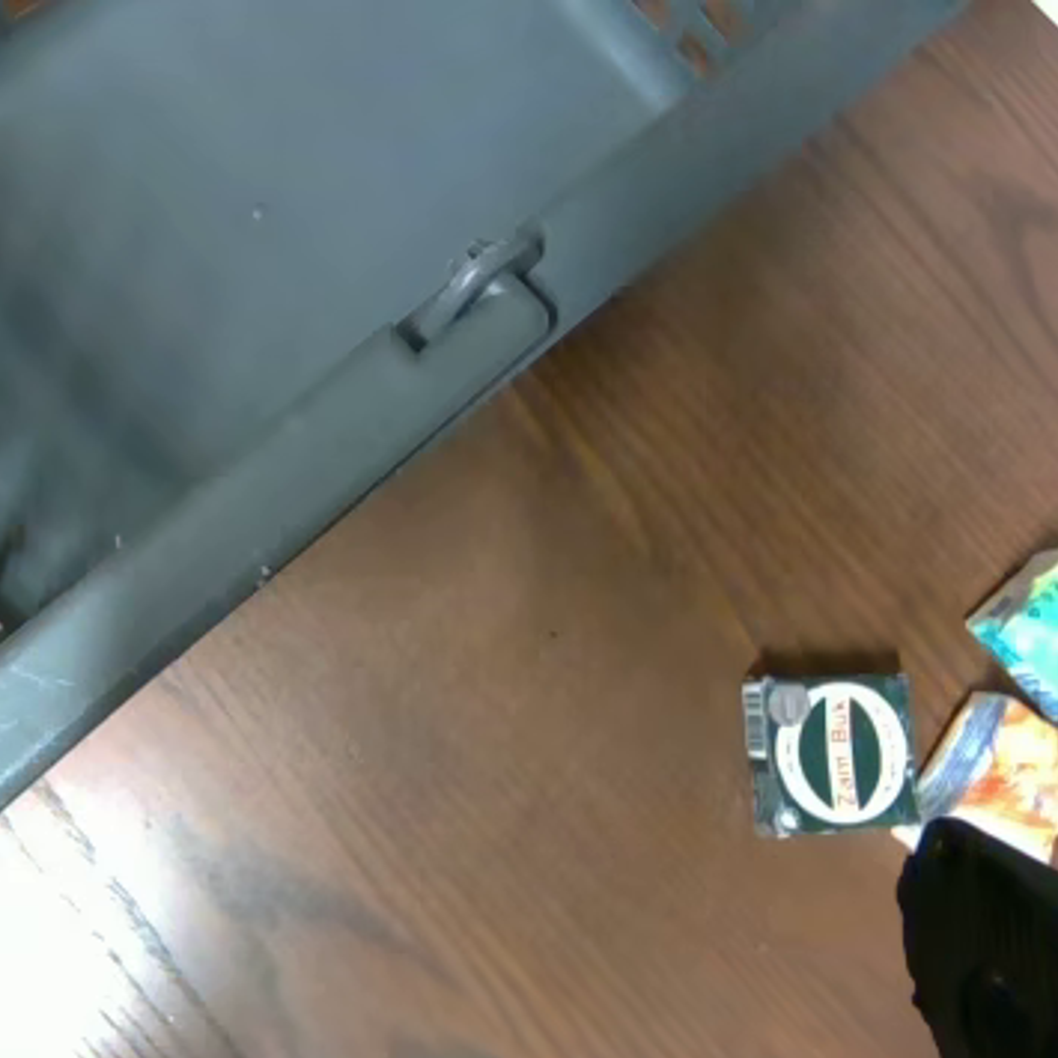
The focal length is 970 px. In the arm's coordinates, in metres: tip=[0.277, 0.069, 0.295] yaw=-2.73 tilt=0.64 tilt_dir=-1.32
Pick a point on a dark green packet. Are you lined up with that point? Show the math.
Dark green packet: pixel (827, 725)
Going straight down, the gripper lands at: (333, 748)
Error right in the picture ≈ 0.198 m
Error up in the picture ≈ 0.011 m
Picture right, in the arm's axes = (cos(yaw), sin(yaw)) = (cos(-2.73), sin(-2.73)) = (-0.916, -0.400)
Picture up, in the arm's axes = (-sin(yaw), cos(yaw)) = (0.400, -0.916)
Move = error right × picture right + error up × picture up = 0.198 × (-0.916, -0.400) + 0.011 × (0.400, -0.916) = (-0.177, -0.089) m
Target = tip + move = (0.277, 0.069) + (-0.177, -0.089) = (0.100, -0.020) m
Distance to move = √((-0.177)² + (-0.089)²) = 0.198 m
Lined up (within 0.02 m)? 0.198 ≥ 0.02, so no
